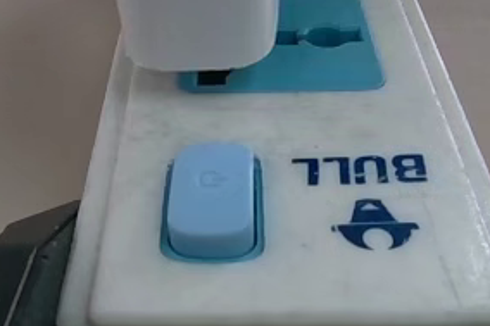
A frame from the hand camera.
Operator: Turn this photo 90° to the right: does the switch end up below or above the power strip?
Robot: above
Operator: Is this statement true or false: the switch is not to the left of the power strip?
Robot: false
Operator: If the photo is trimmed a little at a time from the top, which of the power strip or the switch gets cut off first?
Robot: the switch
